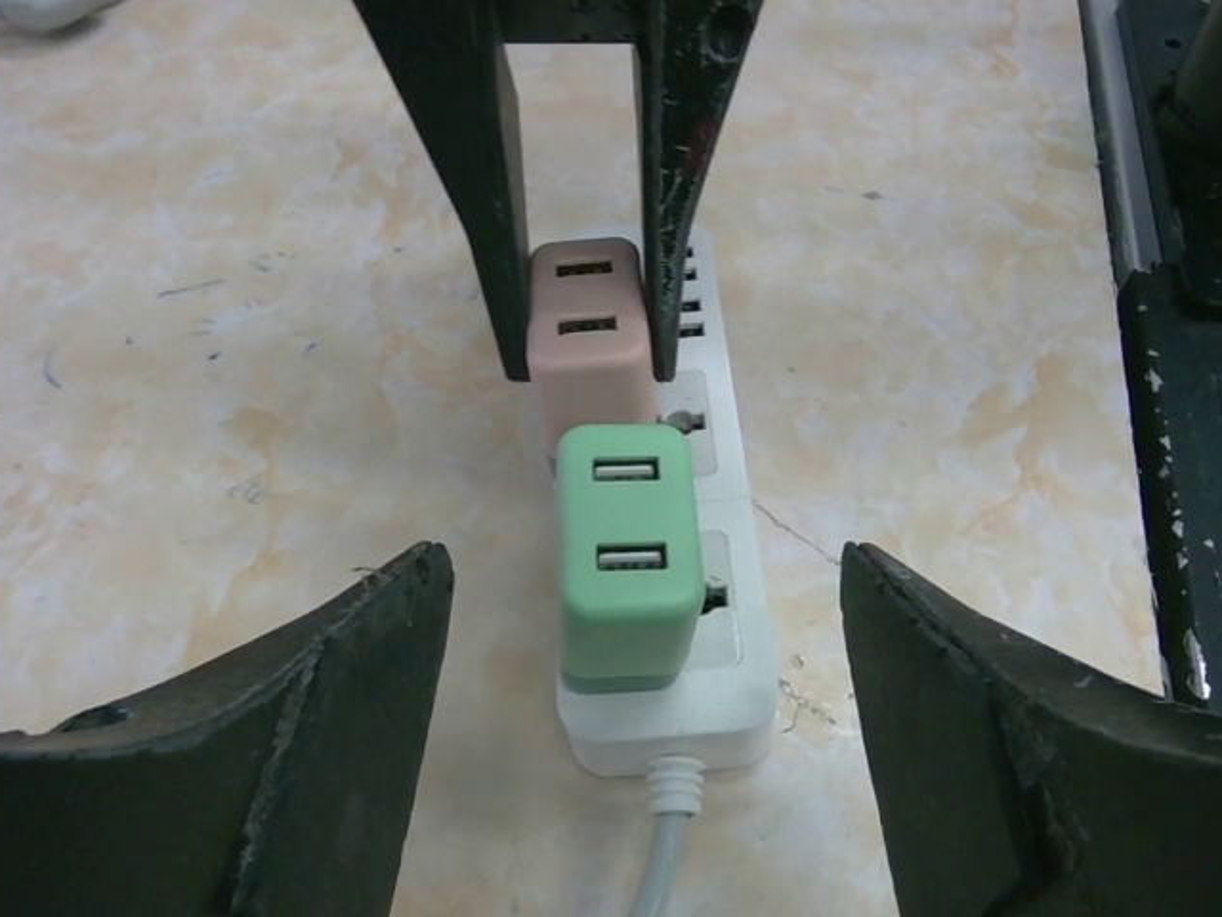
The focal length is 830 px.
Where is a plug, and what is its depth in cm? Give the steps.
Position in the image: (627, 497)
Endpoints: (561, 559), (701, 556)
Size in the image = √((701 - 561)² + (559 - 556)²) = 140 px
Actual size ≈ 2.4 cm
Depth = focal length · actual size / size in the image = 830 · 2.4 / 140 = 14.2 cm
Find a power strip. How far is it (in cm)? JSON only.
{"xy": [705, 717], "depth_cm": 17.7}
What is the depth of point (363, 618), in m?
0.11
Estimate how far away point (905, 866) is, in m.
0.11
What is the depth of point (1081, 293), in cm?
28.7
